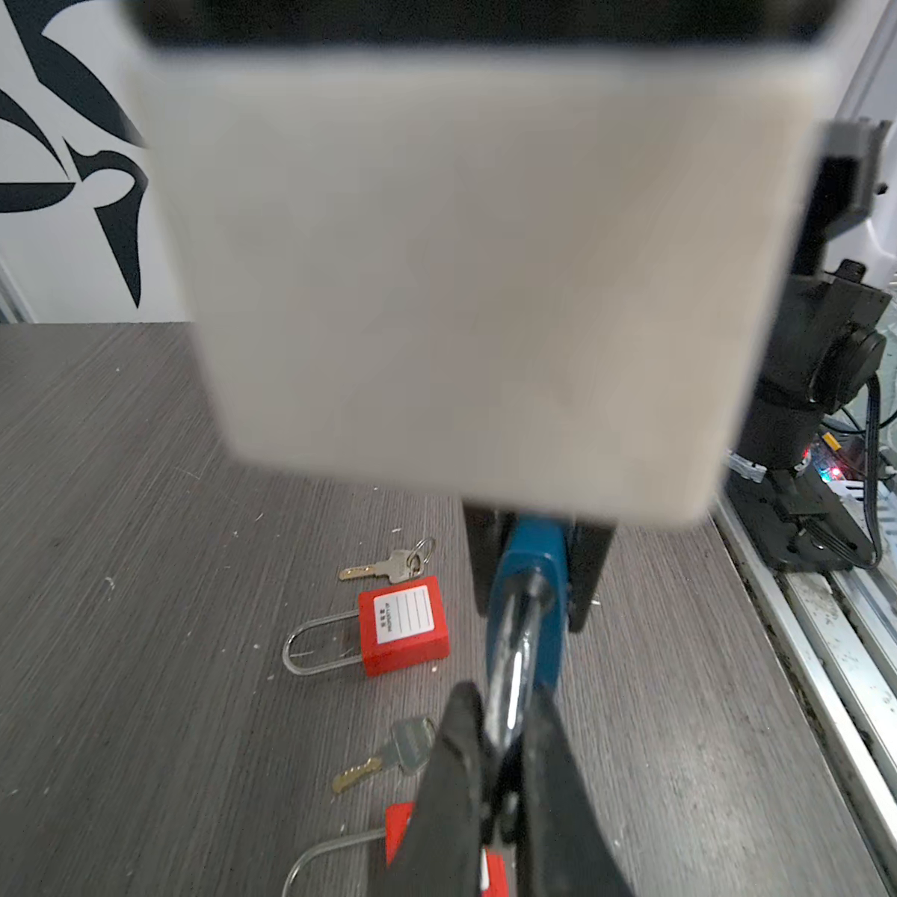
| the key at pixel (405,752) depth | 24.1 centimeters |
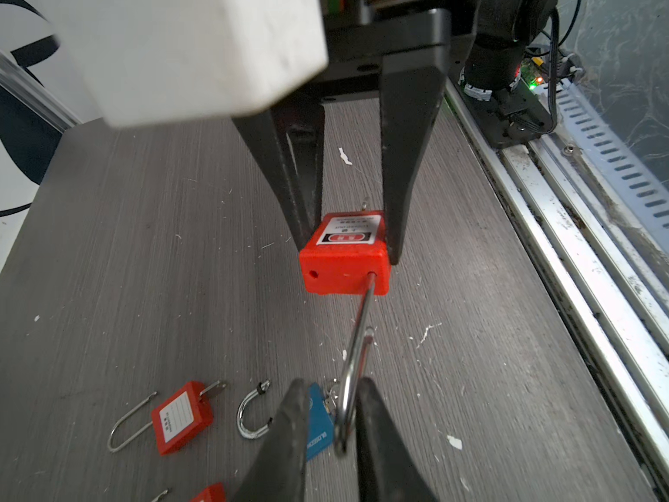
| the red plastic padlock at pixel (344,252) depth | 12.4 centimeters |
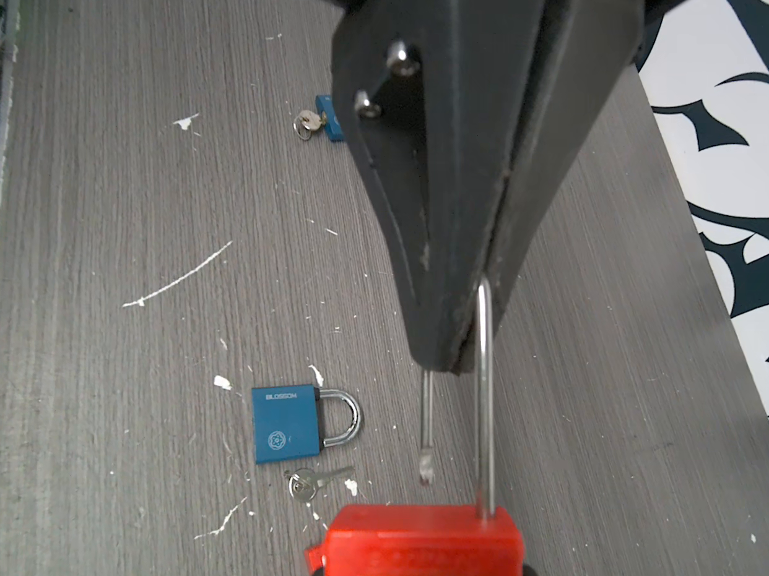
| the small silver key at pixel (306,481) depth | 27.1 centimeters |
